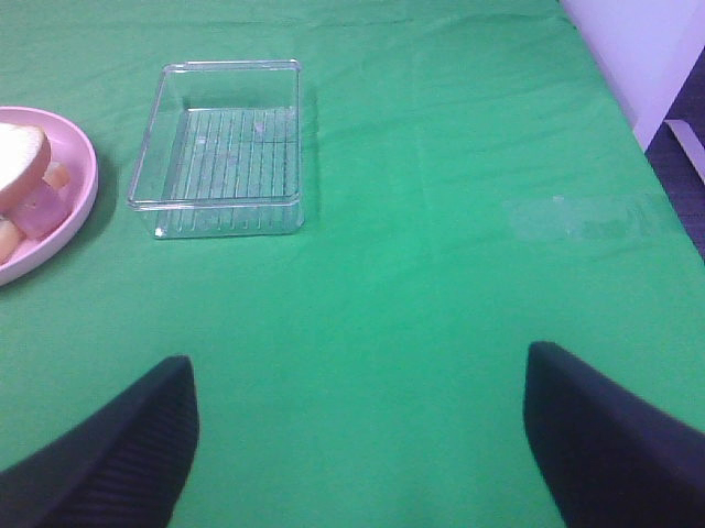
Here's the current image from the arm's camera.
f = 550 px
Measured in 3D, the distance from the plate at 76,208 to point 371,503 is 12.3 inches.
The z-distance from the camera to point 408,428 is 14.3 inches.
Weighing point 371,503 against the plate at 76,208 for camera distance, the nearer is point 371,503.
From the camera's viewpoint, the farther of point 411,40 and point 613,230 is point 411,40.
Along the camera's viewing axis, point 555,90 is 23.5 inches out.
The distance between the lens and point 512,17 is 27.1 inches.
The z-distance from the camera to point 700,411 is 14.8 inches.
